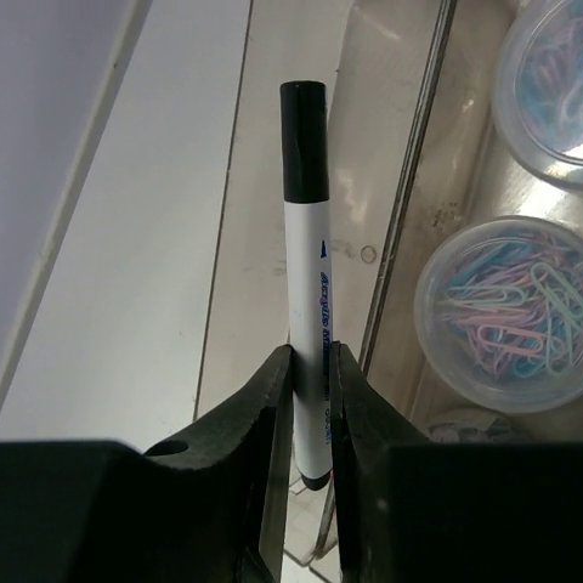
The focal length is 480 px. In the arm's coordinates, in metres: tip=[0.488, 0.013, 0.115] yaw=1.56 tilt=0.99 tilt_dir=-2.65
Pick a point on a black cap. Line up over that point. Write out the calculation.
Black cap: at (305, 143)
Spot straight below the gripper: (425, 329)
Error right in the image ≈ 0.015 m (measured in the arm's xy plane; from this camera angle, the point appears left of the landing spot)
Error up in the image ≈ 0.058 m
Image right, in the arm's axes = (cos(yaw), sin(yaw)) = (cos(1.56), sin(1.56)) = (0.011, 1.000)
Image up, in the arm's axes = (-sin(yaw), cos(yaw)) = (-1.000, 0.011)
Move = error right × image right + error up × image up = 0.015 × (0.011, 1.000) + 0.058 × (-1.000, 0.011) = (-0.058, 0.016) m
New position = tip + move = (0.488, 0.013) + (-0.058, 0.016) = (0.430, 0.029) m
Distance to move = √((-0.058)² + 0.016²) = 0.060 m
Lined up to begin with (within 0.02 m)? 0.060 ≥ 0.02, so no
